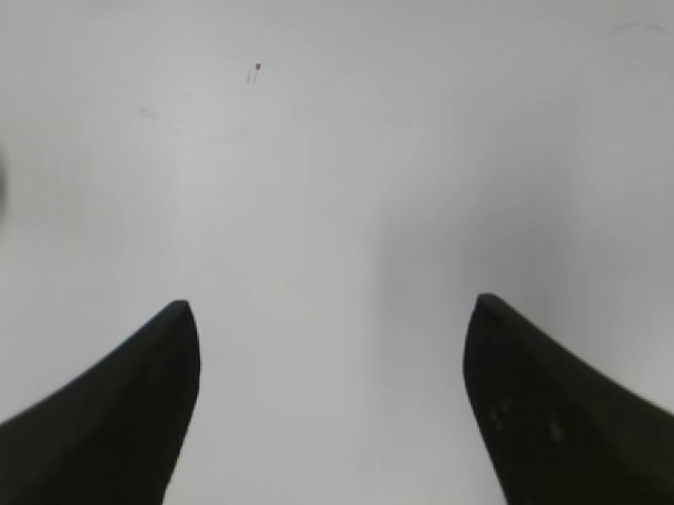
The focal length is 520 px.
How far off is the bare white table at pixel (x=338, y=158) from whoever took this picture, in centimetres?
Roughly 32.2 cm from the viewpoint.
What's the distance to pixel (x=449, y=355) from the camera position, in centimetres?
About 35.3 cm from the camera.
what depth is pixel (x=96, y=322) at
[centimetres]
That's 34.8 cm.
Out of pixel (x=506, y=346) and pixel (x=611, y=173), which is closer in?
That's pixel (x=506, y=346).
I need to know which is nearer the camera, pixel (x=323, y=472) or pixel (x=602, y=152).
Going with pixel (x=602, y=152).
